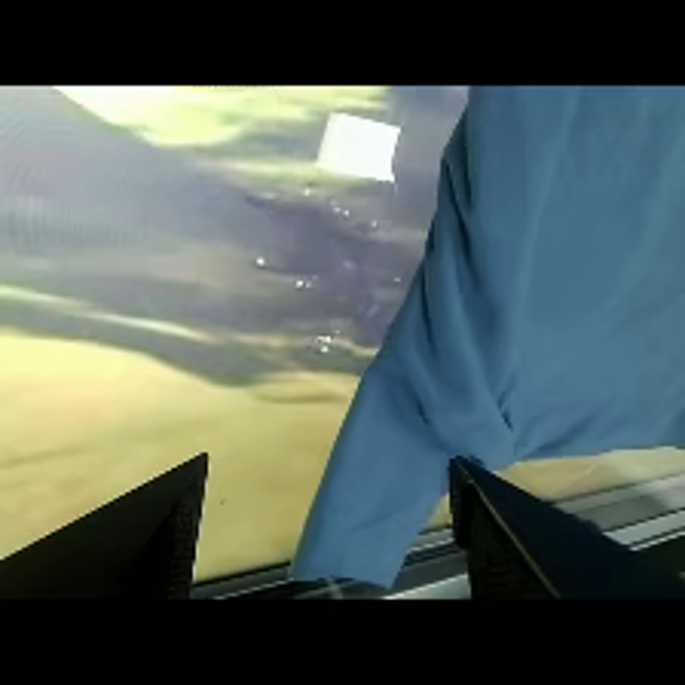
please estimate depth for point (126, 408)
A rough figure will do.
11 inches
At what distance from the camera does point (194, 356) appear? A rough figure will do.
12 inches
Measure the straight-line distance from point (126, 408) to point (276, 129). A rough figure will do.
5 inches
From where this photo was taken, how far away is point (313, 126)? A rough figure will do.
10 inches
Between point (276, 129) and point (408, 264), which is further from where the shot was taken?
Point (408, 264)
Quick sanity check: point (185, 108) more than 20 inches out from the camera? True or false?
False
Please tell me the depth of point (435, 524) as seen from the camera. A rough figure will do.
19 inches
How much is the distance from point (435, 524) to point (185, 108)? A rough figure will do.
13 inches
